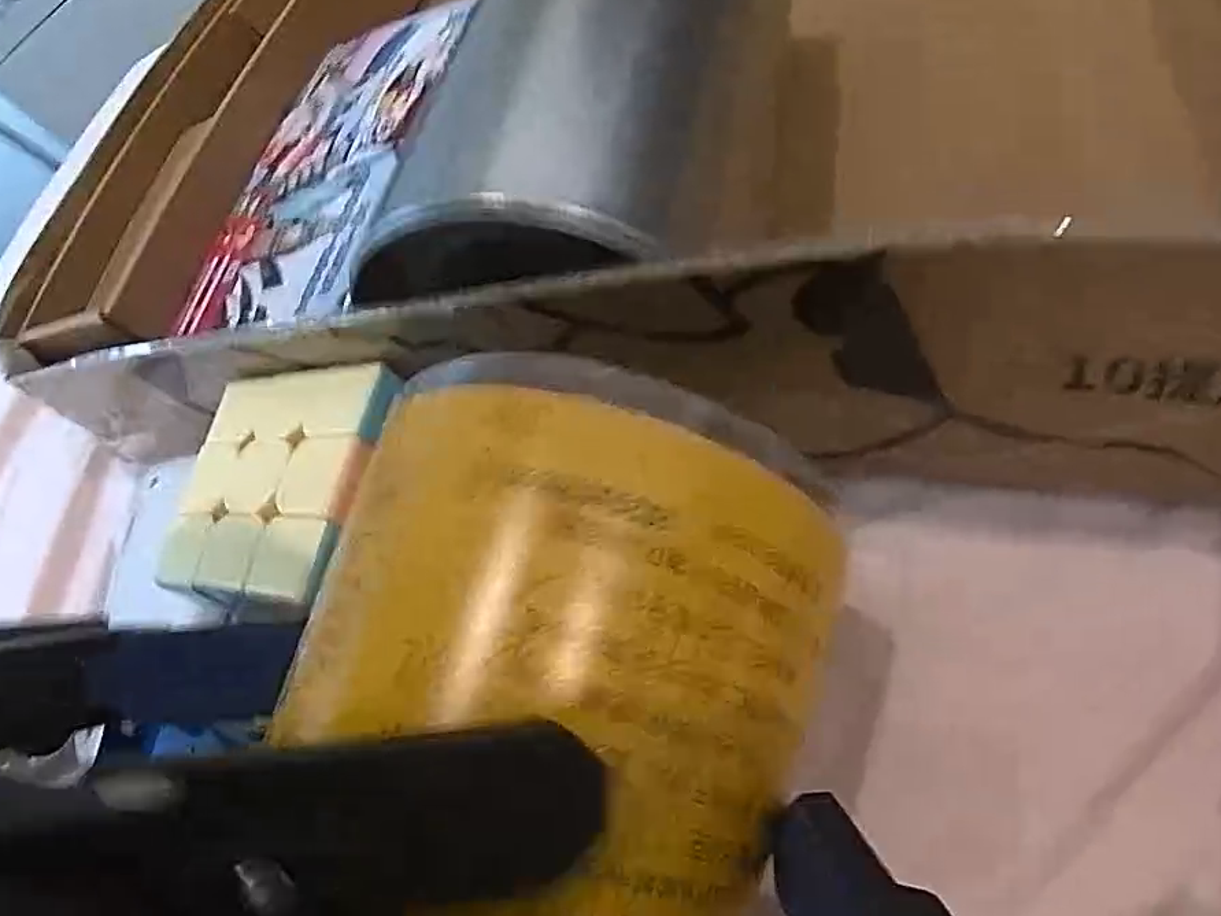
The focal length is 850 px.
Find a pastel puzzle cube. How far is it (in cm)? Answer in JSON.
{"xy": [267, 495], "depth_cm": 18.7}
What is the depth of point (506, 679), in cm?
10.1
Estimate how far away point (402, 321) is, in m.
0.165
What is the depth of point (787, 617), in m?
0.111
